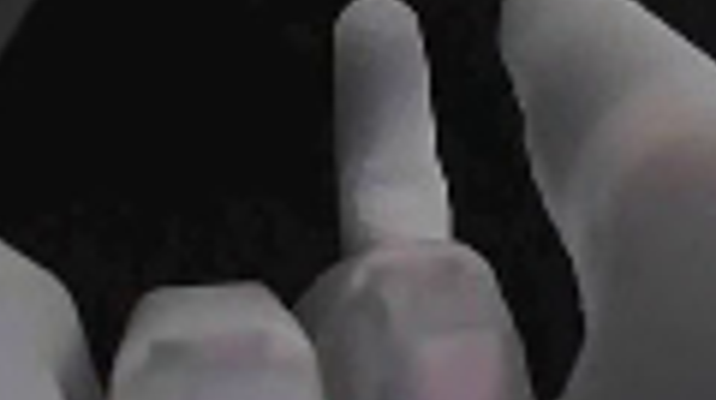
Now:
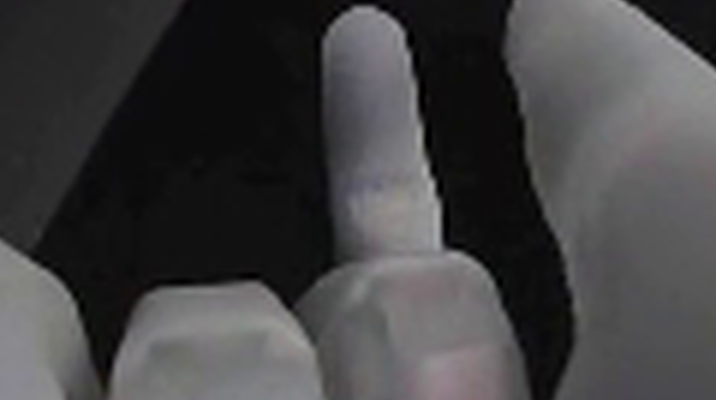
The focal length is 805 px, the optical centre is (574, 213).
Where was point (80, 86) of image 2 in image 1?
out of view
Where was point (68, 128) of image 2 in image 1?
out of view
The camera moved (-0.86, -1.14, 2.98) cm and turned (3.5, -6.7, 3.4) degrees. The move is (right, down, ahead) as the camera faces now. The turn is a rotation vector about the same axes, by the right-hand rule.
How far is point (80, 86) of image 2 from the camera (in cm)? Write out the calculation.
Same point in image 1: out of view, so can't triangulate
Depth ≈ 28.0 cm
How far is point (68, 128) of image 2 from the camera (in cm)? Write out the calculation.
Same point in image 1: out of view, so can't triangulate
Depth ≈ 28.3 cm
